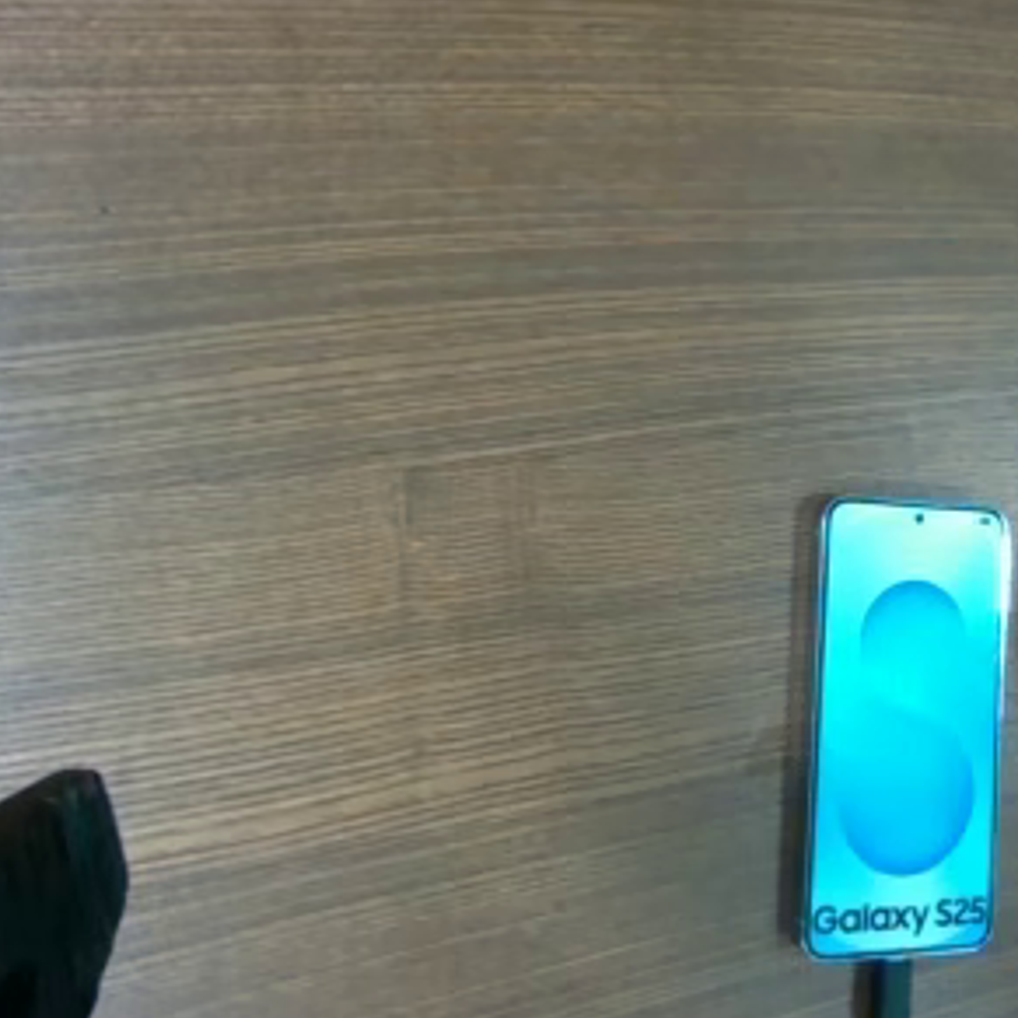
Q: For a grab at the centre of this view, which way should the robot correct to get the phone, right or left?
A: right
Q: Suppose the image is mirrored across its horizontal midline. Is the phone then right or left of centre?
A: right
